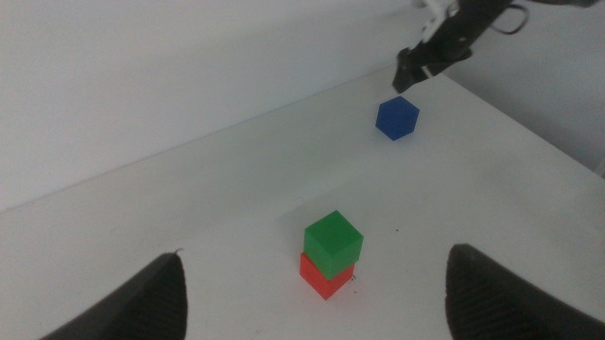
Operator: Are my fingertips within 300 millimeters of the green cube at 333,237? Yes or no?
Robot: No
